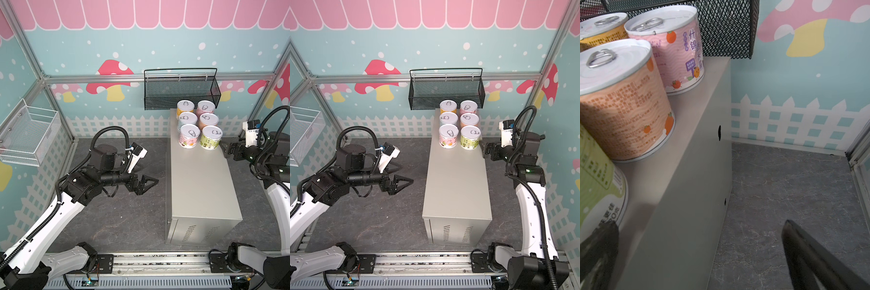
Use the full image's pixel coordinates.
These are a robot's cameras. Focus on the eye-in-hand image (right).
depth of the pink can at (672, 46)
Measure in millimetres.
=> 146 millimetres
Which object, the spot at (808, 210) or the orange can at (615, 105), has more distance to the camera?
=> the spot at (808, 210)
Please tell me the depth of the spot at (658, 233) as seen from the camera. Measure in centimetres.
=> 11.2 centimetres
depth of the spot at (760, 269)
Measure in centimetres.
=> 38.1 centimetres
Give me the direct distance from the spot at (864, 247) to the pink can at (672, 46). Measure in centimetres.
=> 51.9 centimetres
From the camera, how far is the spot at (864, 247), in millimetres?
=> 413 millimetres
